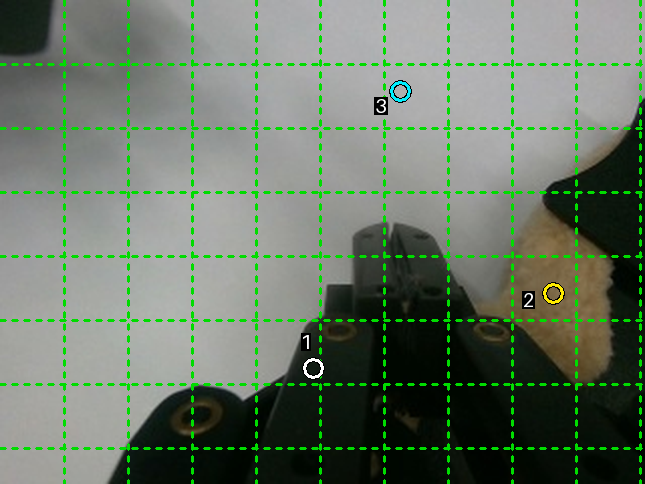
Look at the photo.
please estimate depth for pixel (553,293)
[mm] about 102 millimeters
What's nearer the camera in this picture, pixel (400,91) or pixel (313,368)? pixel (313,368)
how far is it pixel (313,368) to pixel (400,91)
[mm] about 133 millimeters
